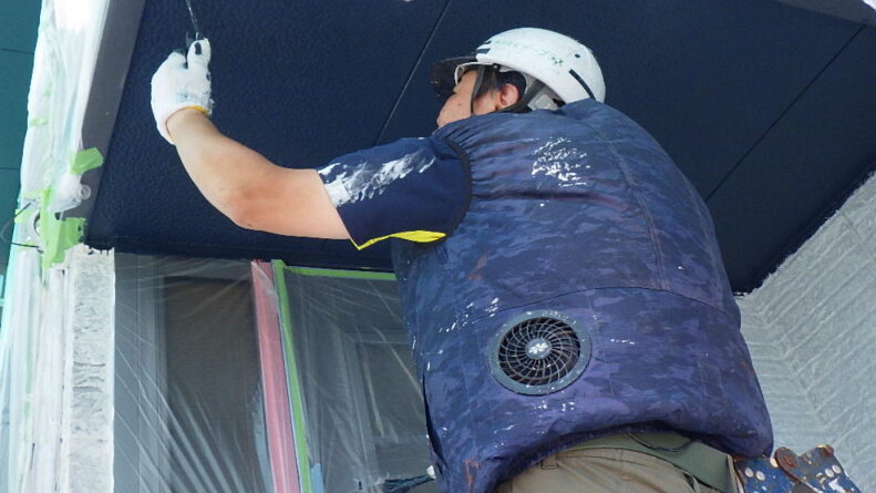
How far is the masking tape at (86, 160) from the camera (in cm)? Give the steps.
Opposite edges: (70, 162), (103, 162)
Real span: about 6.2 cm
Span in pixels = 103 - 70 = 33 px
Focal length: about 920 px
Distance from the camera = focal length * real span / span in pixels = 920 * 6.2 / 33 = 172.8 cm
